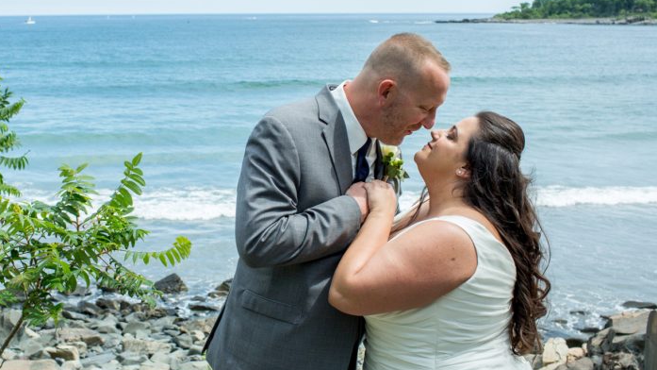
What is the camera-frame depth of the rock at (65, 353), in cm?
940.6
